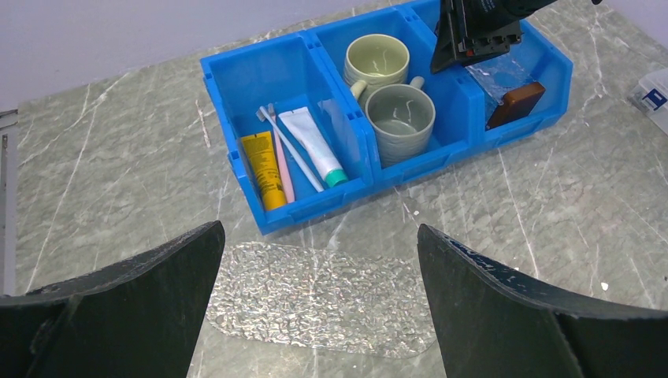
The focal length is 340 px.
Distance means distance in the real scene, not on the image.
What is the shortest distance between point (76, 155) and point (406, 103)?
1.661 ft

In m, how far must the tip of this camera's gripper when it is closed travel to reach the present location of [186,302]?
0.060

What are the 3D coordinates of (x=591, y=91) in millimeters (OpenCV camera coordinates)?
(440, -169, 571)

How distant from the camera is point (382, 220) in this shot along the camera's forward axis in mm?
463

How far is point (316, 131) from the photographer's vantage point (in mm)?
503

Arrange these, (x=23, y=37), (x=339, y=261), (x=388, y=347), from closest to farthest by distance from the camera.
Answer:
(x=388, y=347) < (x=339, y=261) < (x=23, y=37)

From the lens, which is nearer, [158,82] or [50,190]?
[50,190]

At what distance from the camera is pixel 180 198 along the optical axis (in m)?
0.482

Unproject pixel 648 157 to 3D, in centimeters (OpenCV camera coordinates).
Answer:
(47.5, -5.0, 50.6)

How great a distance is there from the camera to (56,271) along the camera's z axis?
434 mm

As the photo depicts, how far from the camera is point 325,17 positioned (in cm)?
67.0

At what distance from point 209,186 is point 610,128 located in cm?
62.6

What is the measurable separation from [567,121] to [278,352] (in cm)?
55.2

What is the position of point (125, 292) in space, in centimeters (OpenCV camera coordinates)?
(-5.0, 2.4, 8.1)

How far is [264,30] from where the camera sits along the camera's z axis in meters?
0.650

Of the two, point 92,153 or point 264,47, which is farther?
point 92,153

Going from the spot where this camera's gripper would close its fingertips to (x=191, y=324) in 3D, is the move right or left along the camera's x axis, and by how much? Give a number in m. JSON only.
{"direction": "left", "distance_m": 0.043}

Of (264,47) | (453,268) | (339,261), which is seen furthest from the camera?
(264,47)

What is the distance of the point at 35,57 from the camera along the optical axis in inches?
21.05

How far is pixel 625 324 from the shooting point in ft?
0.146

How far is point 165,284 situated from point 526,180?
1.682 feet

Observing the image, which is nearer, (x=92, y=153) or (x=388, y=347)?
(x=388, y=347)

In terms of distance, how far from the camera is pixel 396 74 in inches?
18.45

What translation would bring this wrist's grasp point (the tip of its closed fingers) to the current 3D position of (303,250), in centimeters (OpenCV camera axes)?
(-3.2, 6.0, 29.4)

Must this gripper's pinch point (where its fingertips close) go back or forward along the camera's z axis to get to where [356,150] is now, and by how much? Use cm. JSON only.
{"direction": "forward", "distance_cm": 26.1}

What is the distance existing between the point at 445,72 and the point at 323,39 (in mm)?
180

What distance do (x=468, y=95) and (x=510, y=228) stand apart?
18.6cm
